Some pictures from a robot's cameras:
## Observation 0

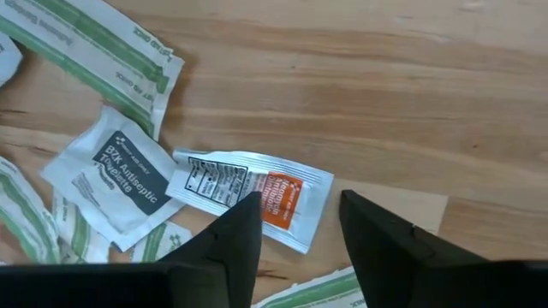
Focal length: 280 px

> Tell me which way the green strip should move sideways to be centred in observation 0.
right
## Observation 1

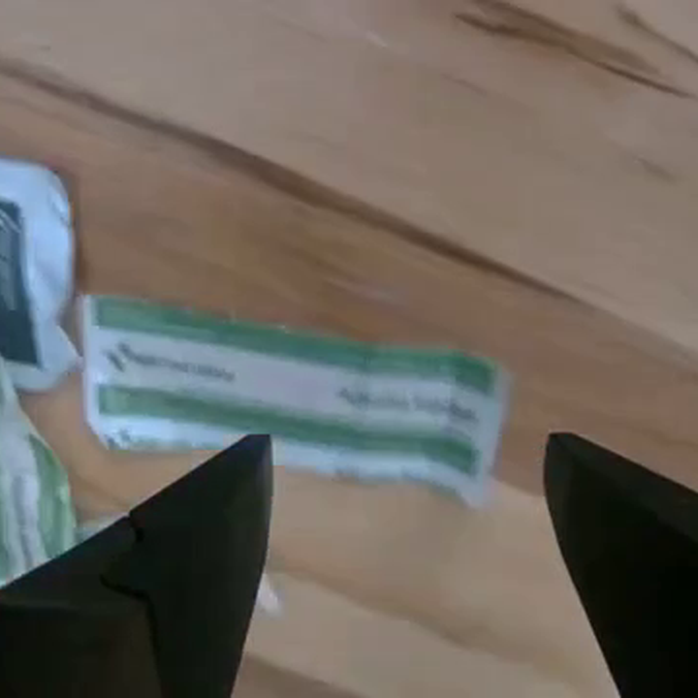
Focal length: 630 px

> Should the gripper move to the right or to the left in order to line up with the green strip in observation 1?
left
